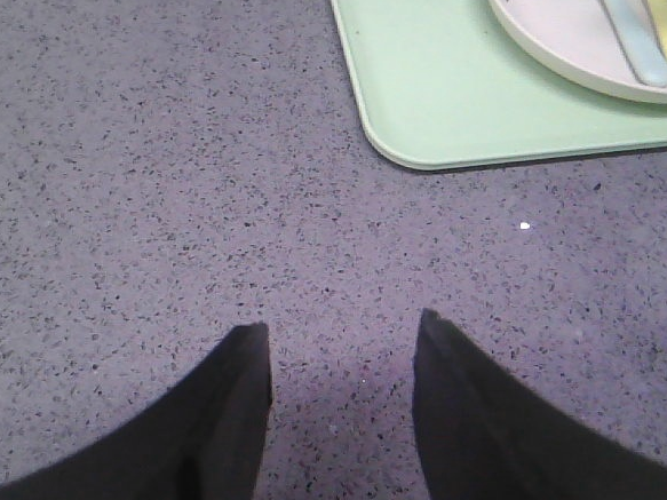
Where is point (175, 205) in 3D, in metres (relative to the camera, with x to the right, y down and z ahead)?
(-0.079, -0.022, 0.281)

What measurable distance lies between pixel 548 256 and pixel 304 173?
0.132m

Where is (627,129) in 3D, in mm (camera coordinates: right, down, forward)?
(171, -70, 324)

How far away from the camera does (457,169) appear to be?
305mm

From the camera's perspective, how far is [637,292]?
27.5 cm

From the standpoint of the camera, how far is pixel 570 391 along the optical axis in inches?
9.81

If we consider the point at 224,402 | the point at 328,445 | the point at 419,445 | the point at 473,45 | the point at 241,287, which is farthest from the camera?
the point at 473,45

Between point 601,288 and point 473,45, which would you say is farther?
point 473,45

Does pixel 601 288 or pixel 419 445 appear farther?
pixel 601 288

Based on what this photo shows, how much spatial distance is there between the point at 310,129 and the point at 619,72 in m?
0.195

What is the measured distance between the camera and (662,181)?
1.017ft

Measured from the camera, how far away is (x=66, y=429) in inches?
8.99

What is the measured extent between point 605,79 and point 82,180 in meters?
0.286

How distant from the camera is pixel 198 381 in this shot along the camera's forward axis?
91 millimetres

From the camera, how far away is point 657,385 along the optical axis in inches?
9.97

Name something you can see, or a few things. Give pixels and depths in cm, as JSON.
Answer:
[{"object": "tray", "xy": [433, 81], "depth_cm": 33.4}, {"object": "plate", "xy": [547, 47], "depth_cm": 31.7}]

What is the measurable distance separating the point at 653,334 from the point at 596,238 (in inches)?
2.10

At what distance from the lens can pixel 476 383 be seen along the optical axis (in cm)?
8.8
